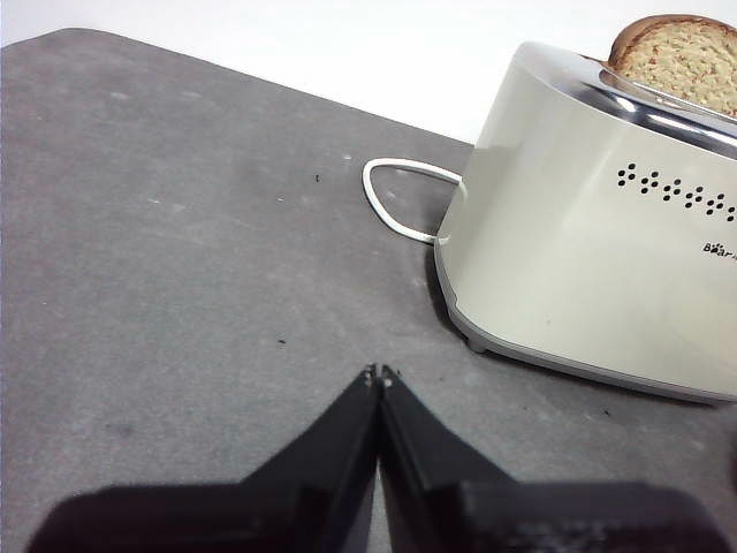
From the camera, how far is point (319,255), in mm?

It's roughly 404 mm from the lens.

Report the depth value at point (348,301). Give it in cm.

I'd say 36.6 cm.

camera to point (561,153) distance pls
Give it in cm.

Its depth is about 28.3 cm.

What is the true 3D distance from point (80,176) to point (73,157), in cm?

That's roughly 3.3 cm.

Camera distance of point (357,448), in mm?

Estimated at 92 mm.

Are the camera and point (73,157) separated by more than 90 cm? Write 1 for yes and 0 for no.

0

